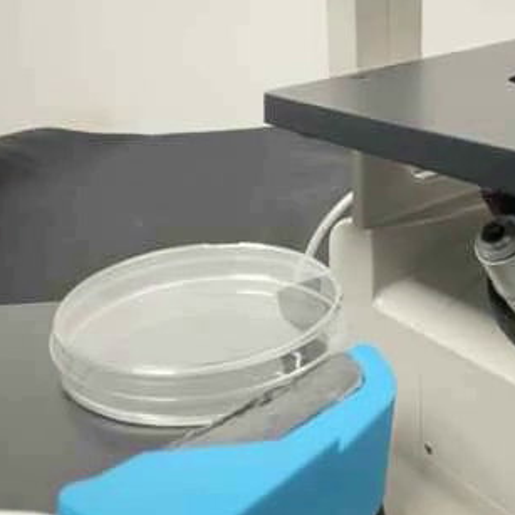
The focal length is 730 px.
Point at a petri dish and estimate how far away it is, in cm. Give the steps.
Pixel: (180, 334)
Endpoints: (50, 341), (340, 329)
Apparent size = sqrt((340 - 50)**2 + (341 - 329)**2) = 290 px
Real size ~ 8.3 cm
Depth = focal length * real size / apparent size = 730 * 8.3 / 290 = 20.9 cm
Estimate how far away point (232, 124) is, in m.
1.098
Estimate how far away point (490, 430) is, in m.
0.263
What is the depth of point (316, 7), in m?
1.026
